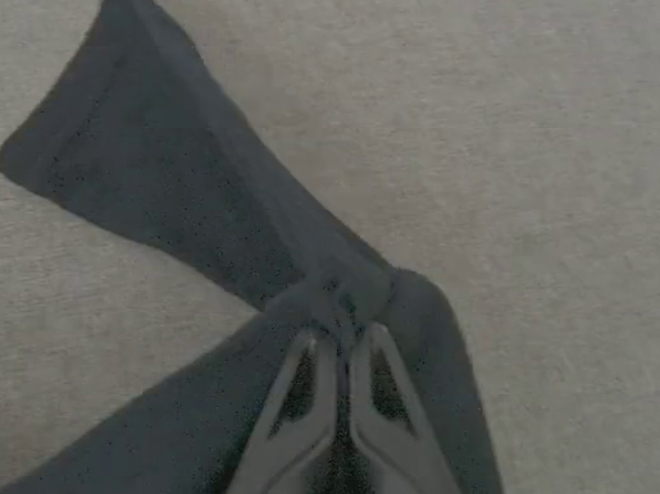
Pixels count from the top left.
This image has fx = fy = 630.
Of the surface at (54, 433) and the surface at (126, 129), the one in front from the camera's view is the surface at (54, 433).
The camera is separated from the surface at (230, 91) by 9.9 in.
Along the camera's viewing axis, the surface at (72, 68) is 9.7 in out.
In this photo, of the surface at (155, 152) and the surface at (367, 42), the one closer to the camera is the surface at (155, 152).
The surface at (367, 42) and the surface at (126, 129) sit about 4.2 in from each other.
